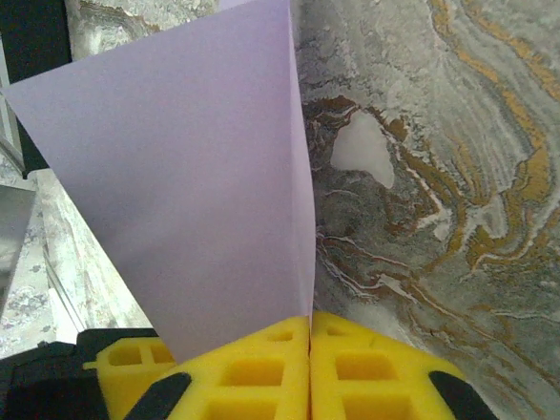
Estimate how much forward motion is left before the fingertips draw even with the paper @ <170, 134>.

About 2.2 cm, forward only.

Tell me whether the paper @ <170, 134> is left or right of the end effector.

The answer is left.

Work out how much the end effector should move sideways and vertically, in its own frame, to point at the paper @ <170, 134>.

It's 3.5 cm to the left and 4.5 cm up in the gripper's frame.

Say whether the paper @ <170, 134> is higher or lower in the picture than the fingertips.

In the picture, the paper @ <170, 134> appears higher than the fingertips.

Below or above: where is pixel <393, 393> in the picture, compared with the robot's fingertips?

Pixel <393, 393> appears below the robot's fingertips in the picture.

